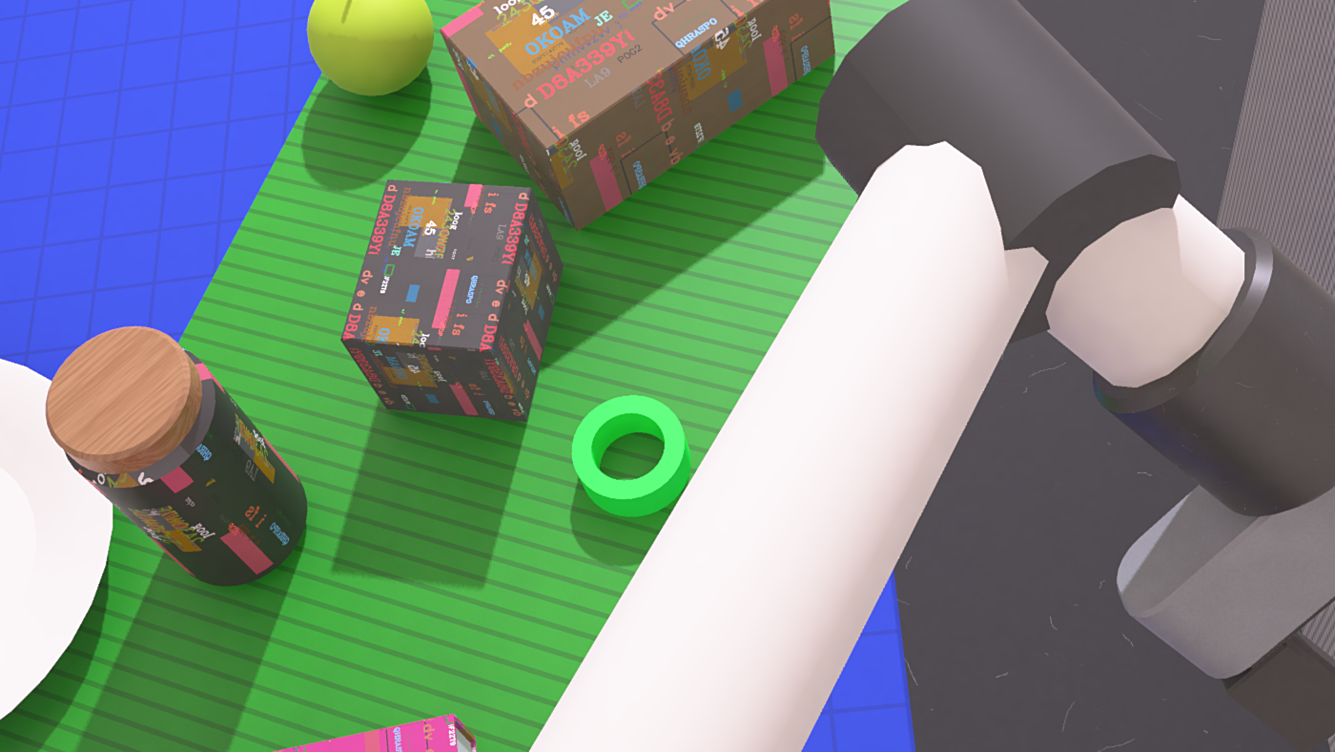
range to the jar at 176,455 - 65.4 centimetres
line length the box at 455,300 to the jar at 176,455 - 13.5 centimetres
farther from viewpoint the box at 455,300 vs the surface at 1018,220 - The box at 455,300
